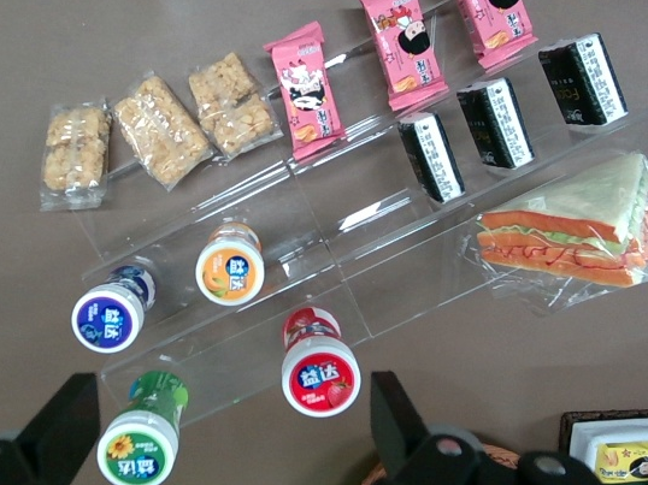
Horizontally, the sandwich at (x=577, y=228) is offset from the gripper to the right.
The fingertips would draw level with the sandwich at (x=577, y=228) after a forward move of 15.4 centimeters.
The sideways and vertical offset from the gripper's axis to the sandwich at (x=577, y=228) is 21.3 centimeters to the right and 2.7 centimeters up.
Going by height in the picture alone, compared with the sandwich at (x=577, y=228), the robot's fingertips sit lower.
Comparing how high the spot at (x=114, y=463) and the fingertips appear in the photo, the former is lower.
